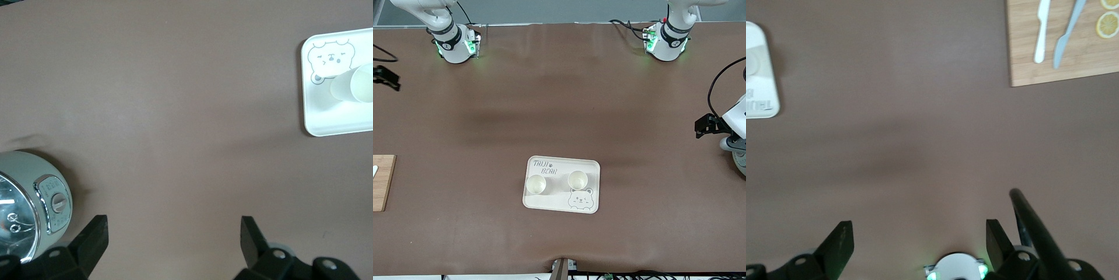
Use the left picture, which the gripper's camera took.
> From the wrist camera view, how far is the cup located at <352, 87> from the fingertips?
0.446m.
